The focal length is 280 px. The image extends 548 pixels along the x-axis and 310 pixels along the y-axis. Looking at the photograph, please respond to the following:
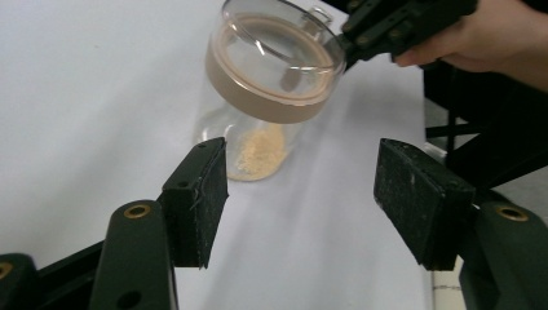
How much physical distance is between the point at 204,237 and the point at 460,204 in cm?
6.7

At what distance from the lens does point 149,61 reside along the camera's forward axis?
254 millimetres

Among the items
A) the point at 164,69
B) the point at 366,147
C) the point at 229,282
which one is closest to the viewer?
the point at 229,282

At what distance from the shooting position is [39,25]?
23.5 centimetres

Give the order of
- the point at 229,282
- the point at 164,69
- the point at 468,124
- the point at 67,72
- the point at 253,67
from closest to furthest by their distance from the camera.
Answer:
1. the point at 253,67
2. the point at 229,282
3. the point at 67,72
4. the point at 164,69
5. the point at 468,124

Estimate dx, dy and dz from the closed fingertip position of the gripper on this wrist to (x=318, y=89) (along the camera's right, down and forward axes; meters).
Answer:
(0.017, -0.042, 0.060)

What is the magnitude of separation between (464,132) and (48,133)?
1.438 m

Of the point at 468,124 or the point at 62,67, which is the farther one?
the point at 468,124

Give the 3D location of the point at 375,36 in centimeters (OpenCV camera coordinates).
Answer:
(7.3, -8.5, 20.0)

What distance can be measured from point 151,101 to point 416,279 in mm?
261

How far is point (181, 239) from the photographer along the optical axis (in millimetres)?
72

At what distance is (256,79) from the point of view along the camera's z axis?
159 mm

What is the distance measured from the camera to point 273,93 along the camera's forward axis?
0.162 m

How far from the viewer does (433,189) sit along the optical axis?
0.072 meters

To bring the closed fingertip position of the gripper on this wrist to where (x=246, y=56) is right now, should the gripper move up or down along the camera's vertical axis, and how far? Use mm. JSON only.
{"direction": "up", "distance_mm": 57}

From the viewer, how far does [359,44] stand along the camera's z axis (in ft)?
0.669

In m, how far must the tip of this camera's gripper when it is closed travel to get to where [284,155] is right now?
0.135

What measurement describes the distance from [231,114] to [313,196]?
101 mm

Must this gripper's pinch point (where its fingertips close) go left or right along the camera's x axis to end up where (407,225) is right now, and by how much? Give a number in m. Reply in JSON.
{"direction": "right", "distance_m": 0.031}

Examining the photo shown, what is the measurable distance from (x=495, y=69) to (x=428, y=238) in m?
0.261

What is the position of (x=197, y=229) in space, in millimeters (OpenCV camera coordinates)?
(-20, 19, 72)

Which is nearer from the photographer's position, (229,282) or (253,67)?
(253,67)

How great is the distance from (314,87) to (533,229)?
0.126 m

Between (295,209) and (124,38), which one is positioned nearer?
(295,209)

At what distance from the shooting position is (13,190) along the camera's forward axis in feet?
0.545

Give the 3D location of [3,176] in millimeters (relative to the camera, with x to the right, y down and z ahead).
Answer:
(-164, 13, 168)

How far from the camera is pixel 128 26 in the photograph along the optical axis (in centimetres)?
26.8
